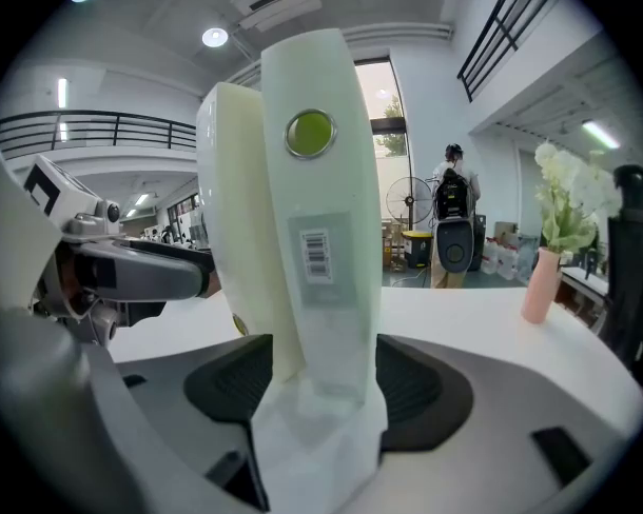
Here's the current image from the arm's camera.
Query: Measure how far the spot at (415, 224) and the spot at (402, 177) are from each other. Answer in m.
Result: 0.99 meters.
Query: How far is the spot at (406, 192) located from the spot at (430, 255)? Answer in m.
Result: 1.25 meters.
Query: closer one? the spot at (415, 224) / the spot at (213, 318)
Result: The spot at (213, 318).
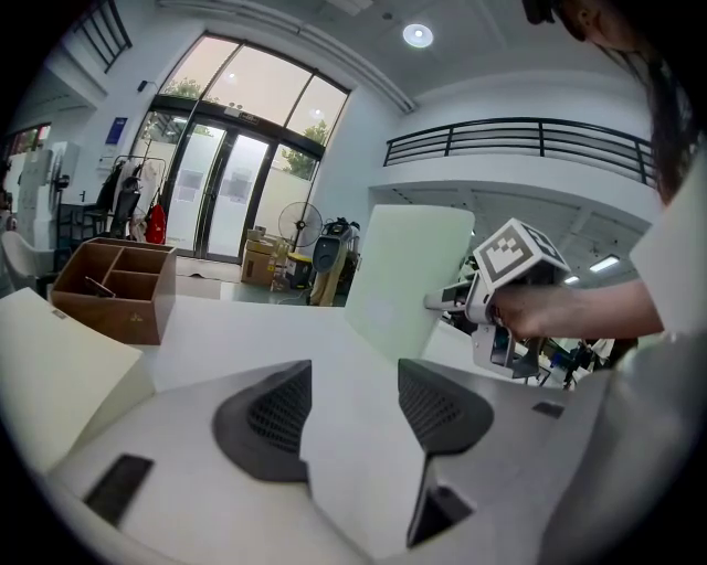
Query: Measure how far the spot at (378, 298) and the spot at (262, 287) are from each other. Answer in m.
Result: 2.35 meters.
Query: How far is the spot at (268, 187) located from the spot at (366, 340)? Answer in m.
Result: 3.33 meters.
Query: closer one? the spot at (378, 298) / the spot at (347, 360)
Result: The spot at (347, 360).
